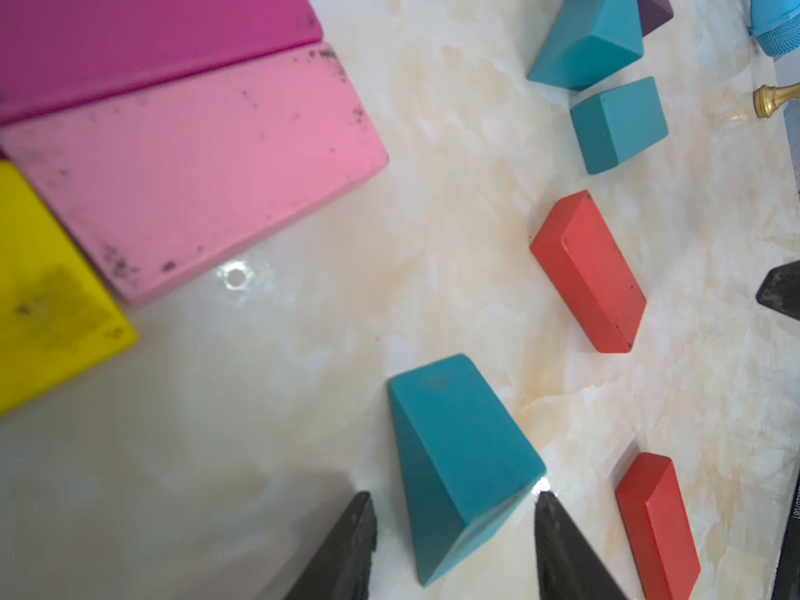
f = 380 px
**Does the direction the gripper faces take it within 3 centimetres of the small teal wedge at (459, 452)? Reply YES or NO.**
YES

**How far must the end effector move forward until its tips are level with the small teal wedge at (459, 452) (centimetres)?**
0.6 centimetres

